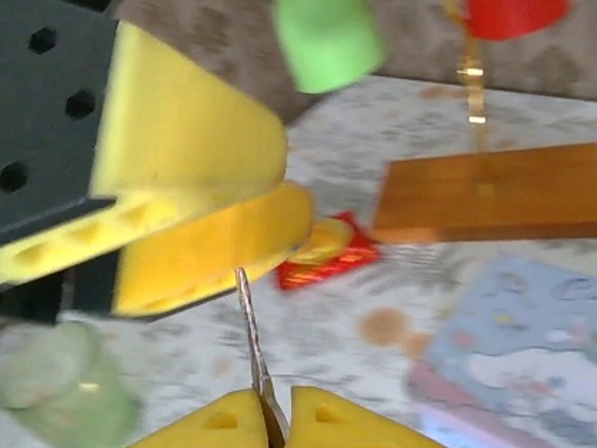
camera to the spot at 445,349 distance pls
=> 34 cm.
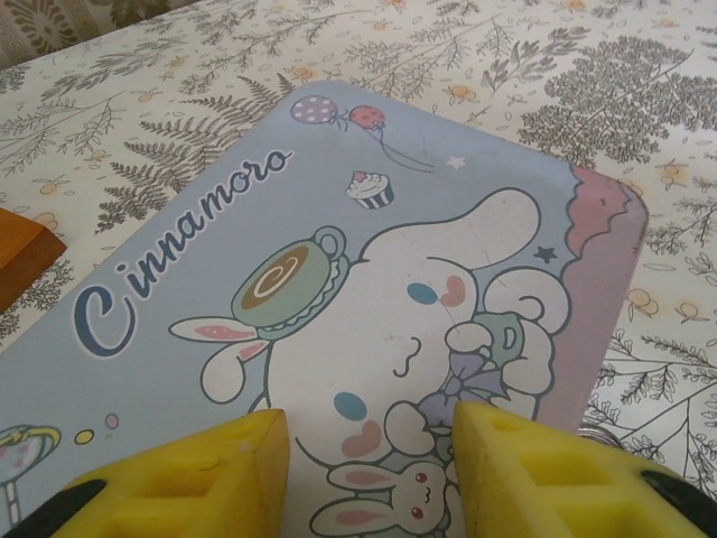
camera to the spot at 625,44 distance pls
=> 30 cm.
